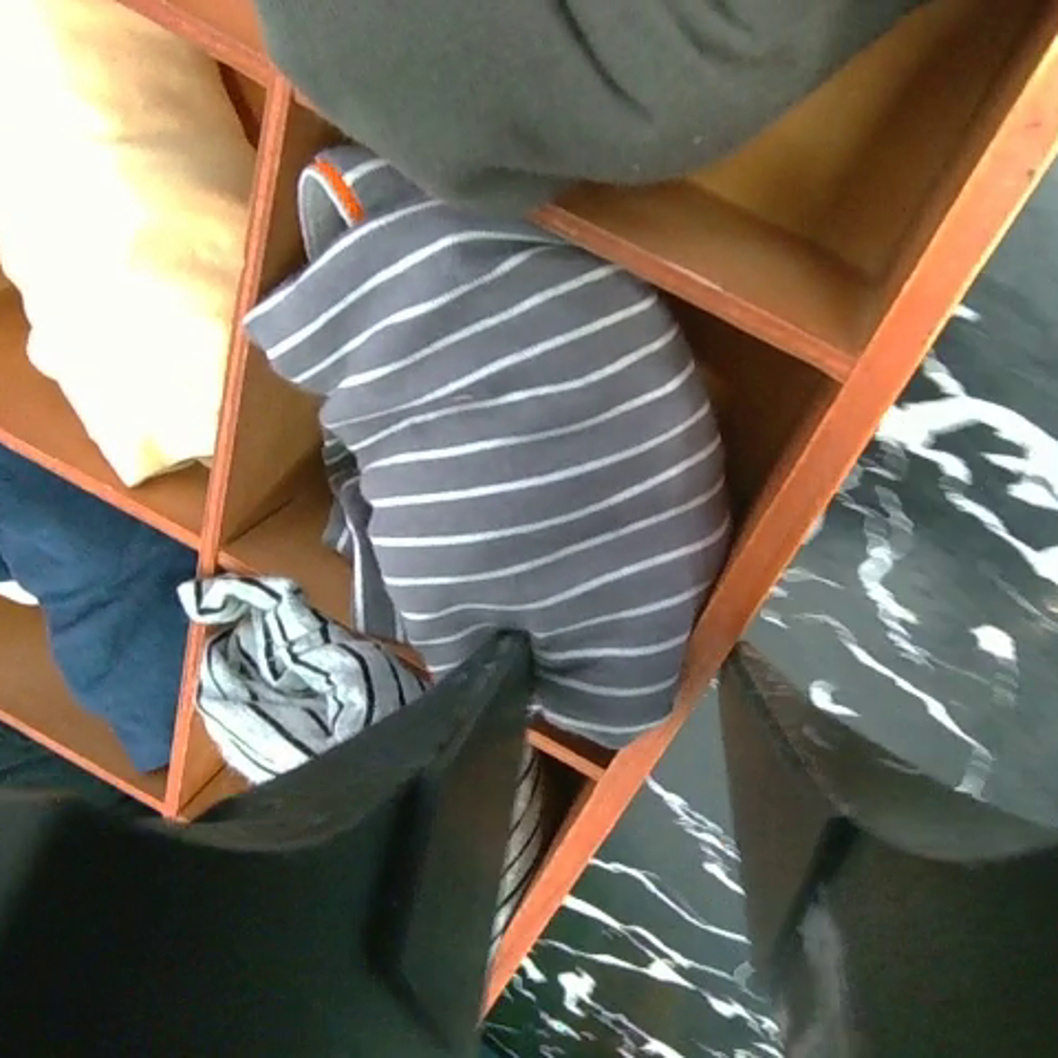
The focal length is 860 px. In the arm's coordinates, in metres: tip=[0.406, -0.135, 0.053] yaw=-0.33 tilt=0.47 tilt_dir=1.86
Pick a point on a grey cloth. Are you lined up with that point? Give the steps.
Grey cloth: at (519, 408)
Going straight down, the gripper lands at: (620, 648)
Error right in the picture ~ -0.010 m
Error up in the picture ~ 0.046 m
Picture right, in the arm's axes = (cos(yaw), sin(yaw)) = (cos(-0.33), sin(-0.33)) = (0.946, -0.324)
Picture up, in the arm's axes = (-sin(yaw), cos(yaw)) = (0.324, 0.946)
Move = error right * picture right + error up * picture up = -0.010 * (0.946, -0.324) + 0.046 * (0.324, 0.946) = (0.005, 0.047) m
Target = tip + move = (0.406, -0.135) + (0.005, 0.047) = (0.411, -0.088) m
Length of the move = sqrt(0.005**2 + 0.047**2) = 0.047 m
Lined up (within 0.02 m)? 0.047 >= 0.02, so no
